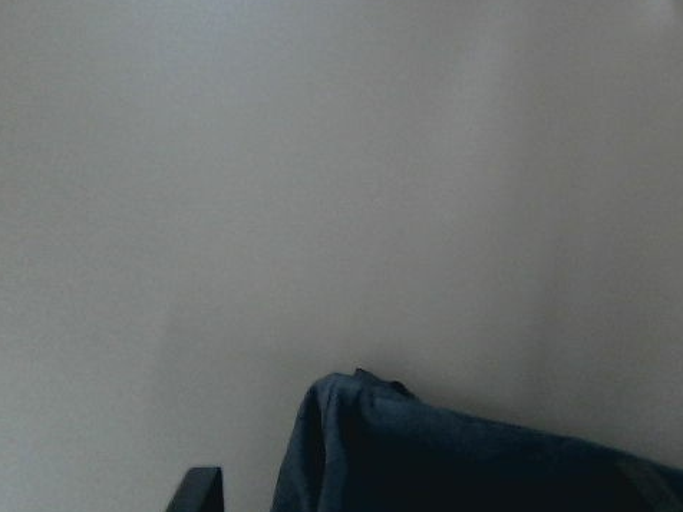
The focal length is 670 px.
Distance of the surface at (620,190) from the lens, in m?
around 0.320 meters
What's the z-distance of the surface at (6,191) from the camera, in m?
around 0.271 meters
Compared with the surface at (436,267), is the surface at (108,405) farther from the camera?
nope
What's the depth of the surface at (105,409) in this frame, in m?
around 0.250 meters
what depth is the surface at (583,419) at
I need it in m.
around 0.286 meters
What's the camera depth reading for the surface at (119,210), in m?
around 0.274 meters
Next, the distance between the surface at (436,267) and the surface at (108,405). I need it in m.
around 0.143 meters
